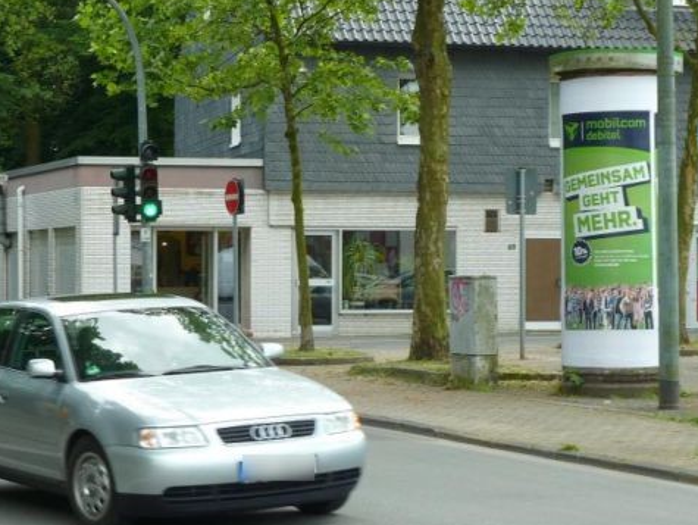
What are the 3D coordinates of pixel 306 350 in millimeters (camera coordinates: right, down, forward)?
(-708, 1464, 28910)

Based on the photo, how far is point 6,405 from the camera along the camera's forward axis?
37.2 ft

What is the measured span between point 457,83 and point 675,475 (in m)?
25.2

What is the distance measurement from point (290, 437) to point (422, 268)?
44.7 ft

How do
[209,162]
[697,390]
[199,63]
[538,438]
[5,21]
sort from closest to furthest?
[538,438], [697,390], [199,63], [209,162], [5,21]

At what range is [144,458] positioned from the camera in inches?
392

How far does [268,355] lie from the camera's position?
1180 cm

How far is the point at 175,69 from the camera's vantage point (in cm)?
3023

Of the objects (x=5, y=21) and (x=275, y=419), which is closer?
(x=275, y=419)

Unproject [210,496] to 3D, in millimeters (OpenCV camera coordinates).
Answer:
(-800, 1353, 10056)

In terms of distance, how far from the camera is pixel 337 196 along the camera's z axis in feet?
121

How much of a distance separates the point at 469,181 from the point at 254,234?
5033 millimetres

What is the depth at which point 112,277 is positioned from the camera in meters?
36.2

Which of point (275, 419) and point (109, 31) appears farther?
point (109, 31)

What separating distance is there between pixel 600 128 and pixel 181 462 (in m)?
10.5

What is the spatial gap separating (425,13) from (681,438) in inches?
370

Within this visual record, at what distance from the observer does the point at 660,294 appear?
18.1m

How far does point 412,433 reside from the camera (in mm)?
17187

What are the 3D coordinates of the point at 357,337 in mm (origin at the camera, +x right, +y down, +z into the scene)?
(183, 1565, 36405)

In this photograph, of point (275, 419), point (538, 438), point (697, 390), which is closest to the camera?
point (275, 419)

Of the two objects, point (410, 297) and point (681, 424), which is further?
point (410, 297)

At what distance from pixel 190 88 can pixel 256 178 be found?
6.75 meters

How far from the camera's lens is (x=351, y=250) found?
3719 centimetres
